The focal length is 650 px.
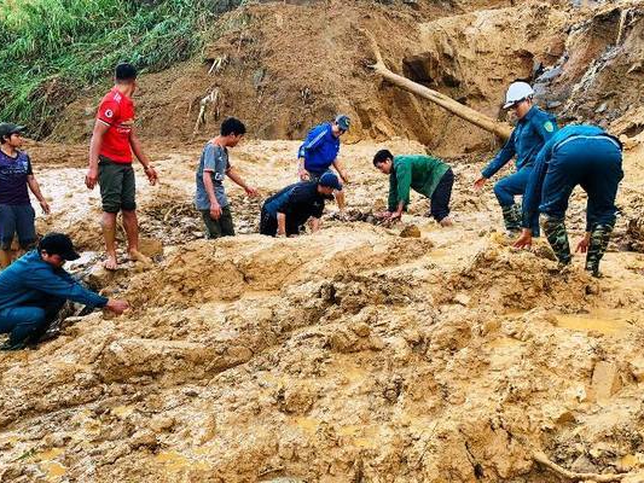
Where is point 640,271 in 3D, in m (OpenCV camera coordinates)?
(2.08, 0.19, 4.24)

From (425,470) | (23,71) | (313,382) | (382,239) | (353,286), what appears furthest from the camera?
(23,71)

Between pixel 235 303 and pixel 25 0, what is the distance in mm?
13437

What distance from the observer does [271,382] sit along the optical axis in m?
3.25

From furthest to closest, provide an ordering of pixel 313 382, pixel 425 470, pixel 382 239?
pixel 382 239
pixel 313 382
pixel 425 470

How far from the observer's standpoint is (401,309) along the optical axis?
11.9 feet

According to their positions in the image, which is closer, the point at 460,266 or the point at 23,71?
the point at 460,266

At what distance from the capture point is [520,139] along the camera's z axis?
512 centimetres

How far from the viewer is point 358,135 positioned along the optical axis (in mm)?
11406

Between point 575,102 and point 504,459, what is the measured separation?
8.92 m

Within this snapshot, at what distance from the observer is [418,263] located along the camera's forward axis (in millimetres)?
4214

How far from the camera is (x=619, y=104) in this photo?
31.7ft

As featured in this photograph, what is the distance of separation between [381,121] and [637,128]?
453cm

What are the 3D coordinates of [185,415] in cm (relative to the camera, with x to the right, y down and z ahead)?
(-65, 83, 312)

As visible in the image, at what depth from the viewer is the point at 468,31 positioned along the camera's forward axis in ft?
46.9

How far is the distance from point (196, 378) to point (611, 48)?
31.3ft

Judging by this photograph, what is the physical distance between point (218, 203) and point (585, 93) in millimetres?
7144

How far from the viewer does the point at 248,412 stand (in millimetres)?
3048

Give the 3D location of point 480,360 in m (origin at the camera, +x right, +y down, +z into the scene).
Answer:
(0.73, 0.55, 3.03)

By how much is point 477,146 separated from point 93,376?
1004 cm

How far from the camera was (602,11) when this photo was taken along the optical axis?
10990 millimetres

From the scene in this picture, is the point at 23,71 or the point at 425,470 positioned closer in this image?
the point at 425,470

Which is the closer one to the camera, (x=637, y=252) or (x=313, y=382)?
(x=313, y=382)
